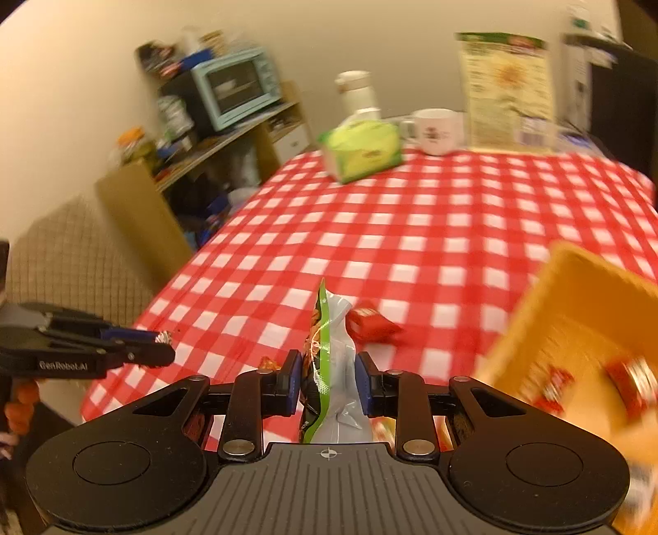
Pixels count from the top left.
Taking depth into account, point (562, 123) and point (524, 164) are 298 millimetres apart.
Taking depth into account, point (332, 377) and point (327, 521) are 84 millimetres apart.
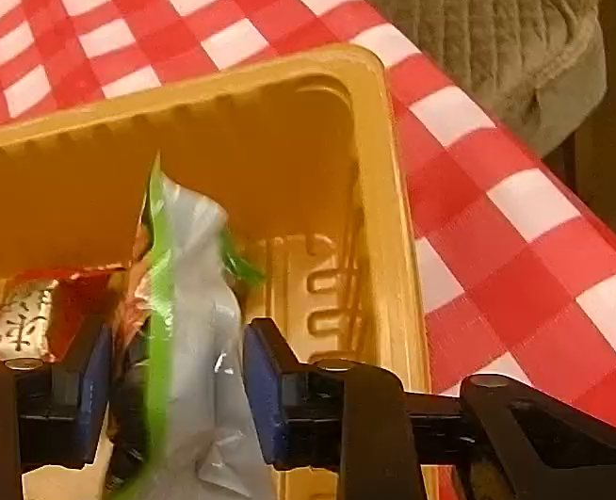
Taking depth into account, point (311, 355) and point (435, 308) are 46 millimetres apart.
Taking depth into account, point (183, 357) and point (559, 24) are 737 millimetres apart.
